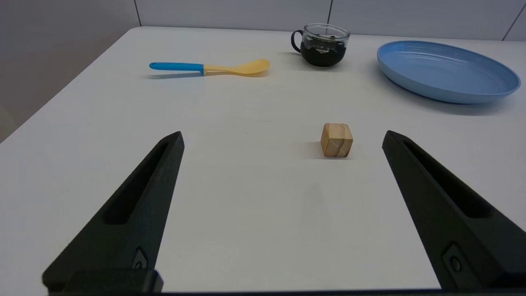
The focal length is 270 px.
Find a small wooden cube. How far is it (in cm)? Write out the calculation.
Pixel: (337, 137)
Opposite edges: (336, 123), (336, 156)
Size in the image = 156 - 123 = 33 px
Actual size ≈ 3.5 cm
Depth = focal length × actual size / size in the image = 270 × 3.5 / 33 = 28.6 cm
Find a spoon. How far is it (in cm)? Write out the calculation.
Pixel: (256, 66)
Opposite edges: (156, 69), (269, 66)
Size in the image = √((269 - 156)² + (69 - 66)²) = 113 px
Actual size ≈ 16.6 cm
Depth = focal length × actual size / size in the image = 270 × 16.6 / 113 = 39.7 cm
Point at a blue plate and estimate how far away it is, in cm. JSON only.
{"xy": [450, 74], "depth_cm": 43.6}
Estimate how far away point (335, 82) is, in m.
0.41
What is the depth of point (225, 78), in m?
0.40
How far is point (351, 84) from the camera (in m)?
0.40
